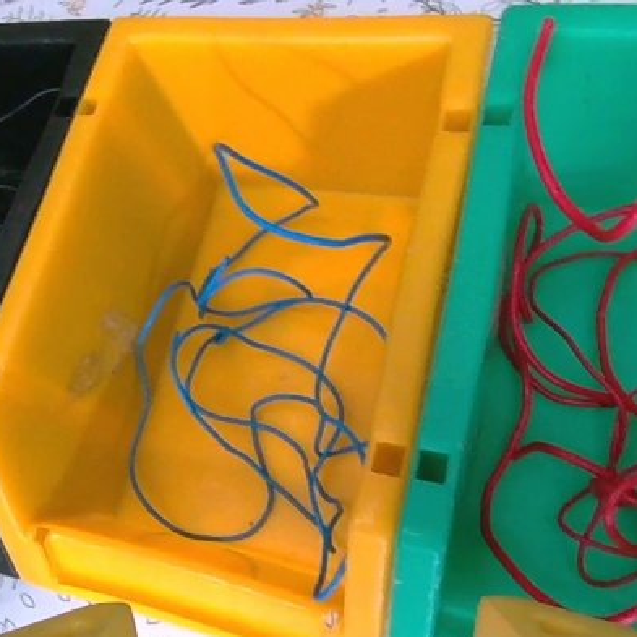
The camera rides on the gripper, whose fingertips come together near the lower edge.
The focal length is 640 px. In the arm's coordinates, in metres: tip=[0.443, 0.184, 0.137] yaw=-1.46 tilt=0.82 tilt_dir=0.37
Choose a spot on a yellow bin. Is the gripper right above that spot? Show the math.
Yellow bin: at (355, 106)
Spot straight below the gripper: (376, 623)
Offset right in the image: about 0.003 m
Offset up in the image: about 0.155 m
Image right, in the arm's axes = (cos(yaw), sin(yaw)) = (cos(-1.46), sin(-1.46)) = (0.111, -0.994)
Image up, in the arm's axes = (-sin(yaw), cos(yaw)) = (0.994, 0.111)
Move = offset right * image right + offset up * image up = 0.003 * (0.111, -0.994) + 0.155 * (0.994, 0.111) = (0.154, 0.014) m
New position = tip + move = (0.443, 0.184) + (0.154, 0.014) = (0.597, 0.198) m
Distance to move = sqrt(0.154^2 + 0.014^2) = 0.155 m
Lined up (within 0.02 m)? 0.155 >= 0.02, so no
